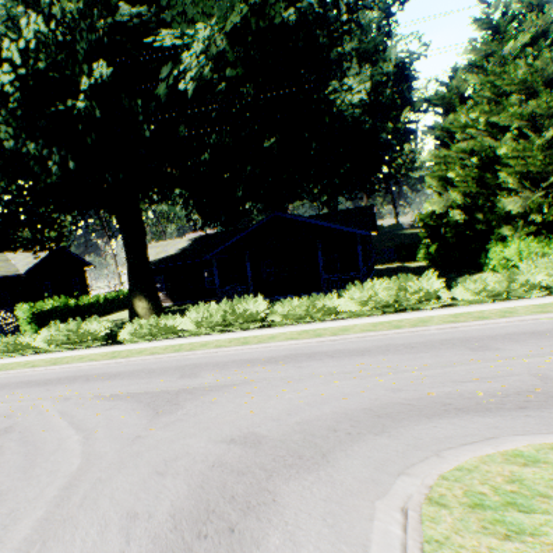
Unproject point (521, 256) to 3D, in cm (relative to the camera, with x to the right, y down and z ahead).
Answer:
(1266, -72, 2617)

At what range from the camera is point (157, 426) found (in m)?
8.86

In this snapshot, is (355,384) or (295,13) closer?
(355,384)

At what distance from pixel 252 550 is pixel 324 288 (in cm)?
2650

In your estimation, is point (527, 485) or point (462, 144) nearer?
point (527, 485)

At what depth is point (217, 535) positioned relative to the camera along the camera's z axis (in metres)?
4.96

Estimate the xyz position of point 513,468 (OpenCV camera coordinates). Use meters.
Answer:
(3.02, 2.53, 5.94)

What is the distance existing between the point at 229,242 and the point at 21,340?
1548 centimetres

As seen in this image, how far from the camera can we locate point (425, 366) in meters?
11.3

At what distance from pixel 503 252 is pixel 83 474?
88.1 feet

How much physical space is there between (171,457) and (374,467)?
339 cm

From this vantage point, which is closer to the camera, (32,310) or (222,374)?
(222,374)

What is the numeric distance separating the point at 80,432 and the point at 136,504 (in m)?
3.93

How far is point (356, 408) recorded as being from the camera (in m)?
8.84

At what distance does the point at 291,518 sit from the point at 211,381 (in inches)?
278

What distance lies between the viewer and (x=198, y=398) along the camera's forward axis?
416 inches

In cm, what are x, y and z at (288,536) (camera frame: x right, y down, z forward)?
(14, 304, 486)

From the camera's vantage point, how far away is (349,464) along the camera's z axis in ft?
21.4

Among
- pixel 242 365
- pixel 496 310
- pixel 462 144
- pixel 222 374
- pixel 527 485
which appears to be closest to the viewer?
pixel 527 485

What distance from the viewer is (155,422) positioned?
9.13 meters

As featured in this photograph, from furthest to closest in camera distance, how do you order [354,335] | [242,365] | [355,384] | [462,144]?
[462,144], [354,335], [242,365], [355,384]

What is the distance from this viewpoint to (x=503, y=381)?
31.6 feet

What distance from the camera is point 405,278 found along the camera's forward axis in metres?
19.6
